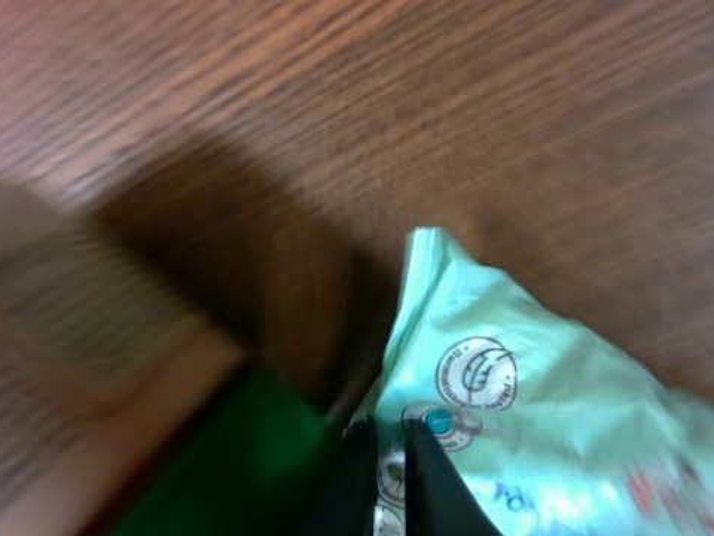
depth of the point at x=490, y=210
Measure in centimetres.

Close to 10.1 centimetres.

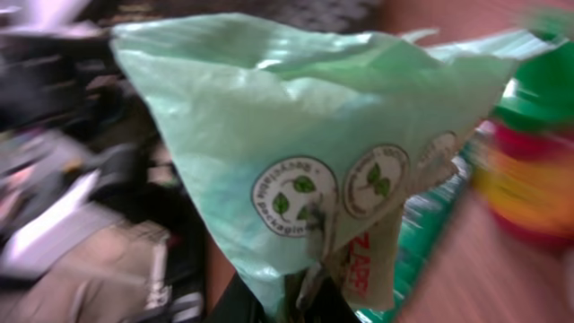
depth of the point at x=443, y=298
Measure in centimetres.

Close to 22.7 centimetres.

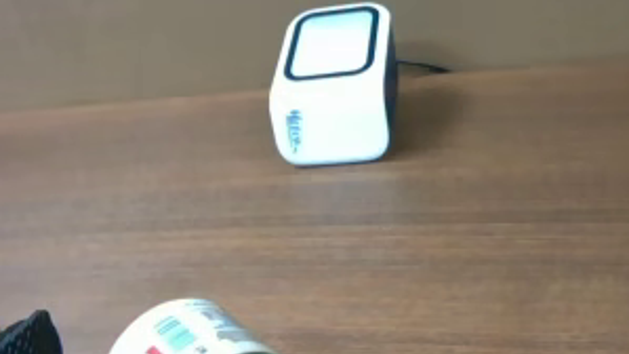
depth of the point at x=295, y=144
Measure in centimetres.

Close to 52.0 centimetres.

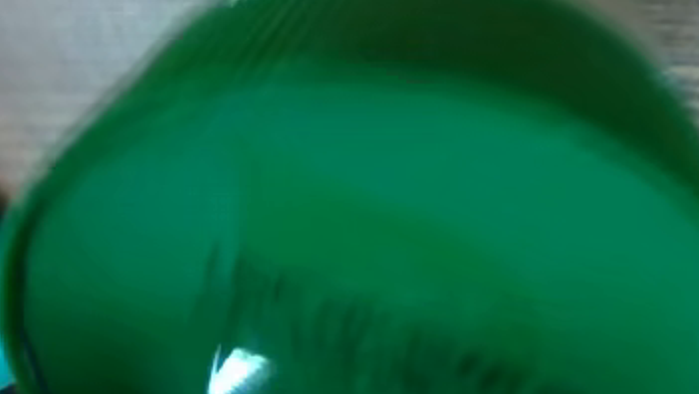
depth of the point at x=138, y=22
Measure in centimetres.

Close to 13.6 centimetres.

